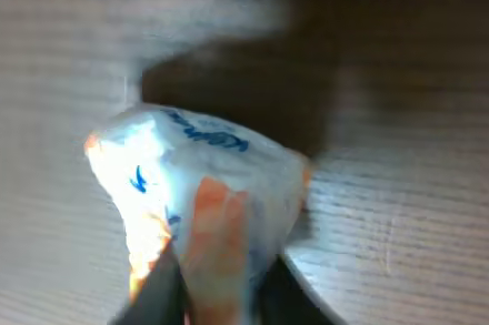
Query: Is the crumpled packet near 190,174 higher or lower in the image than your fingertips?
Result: Higher.
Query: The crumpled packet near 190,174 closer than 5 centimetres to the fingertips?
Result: Yes.
